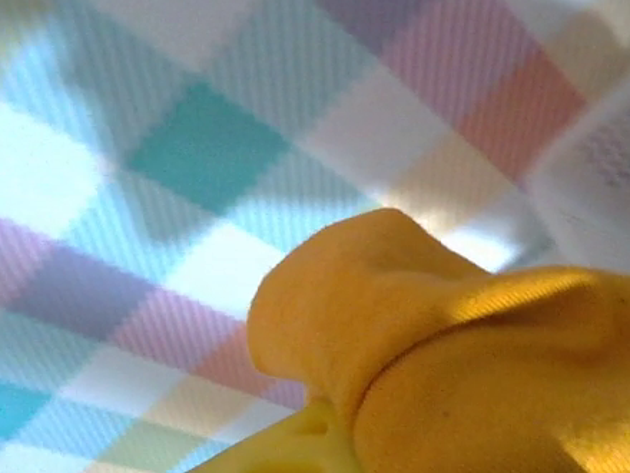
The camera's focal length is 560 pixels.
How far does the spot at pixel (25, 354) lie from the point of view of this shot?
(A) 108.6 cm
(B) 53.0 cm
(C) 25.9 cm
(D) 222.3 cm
(B) 53.0 cm
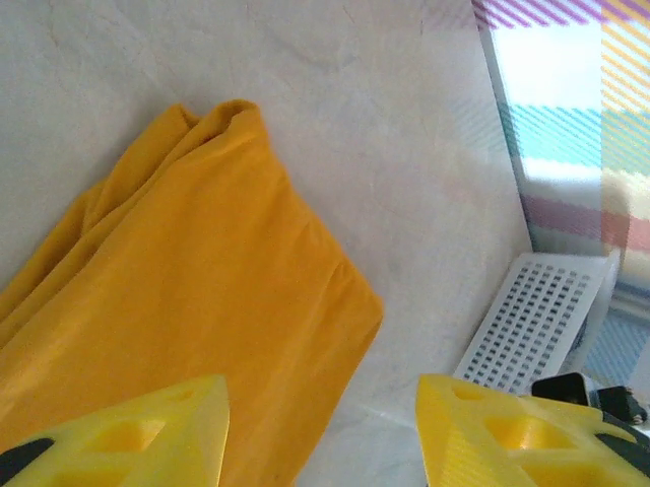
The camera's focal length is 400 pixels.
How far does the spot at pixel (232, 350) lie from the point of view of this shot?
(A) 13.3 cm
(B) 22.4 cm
(B) 22.4 cm
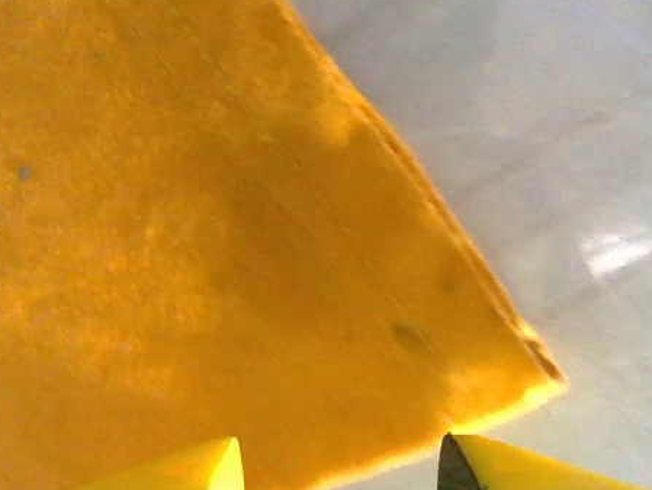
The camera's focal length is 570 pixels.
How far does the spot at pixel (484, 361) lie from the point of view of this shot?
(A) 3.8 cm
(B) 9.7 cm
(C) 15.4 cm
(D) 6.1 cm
(B) 9.7 cm
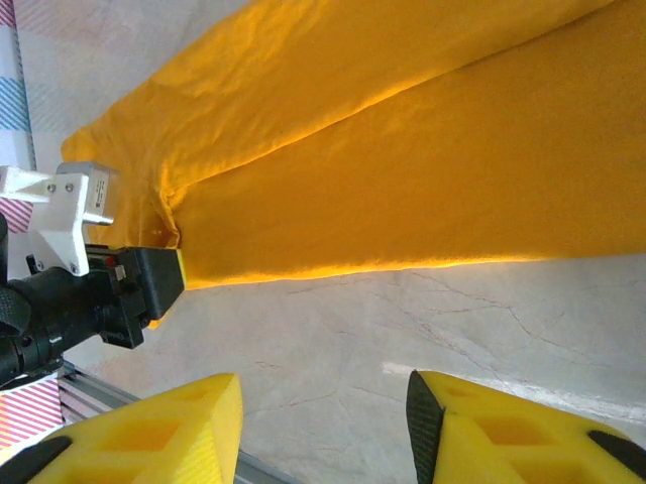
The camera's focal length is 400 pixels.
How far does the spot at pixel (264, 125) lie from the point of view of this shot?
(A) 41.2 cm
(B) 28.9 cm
(B) 28.9 cm
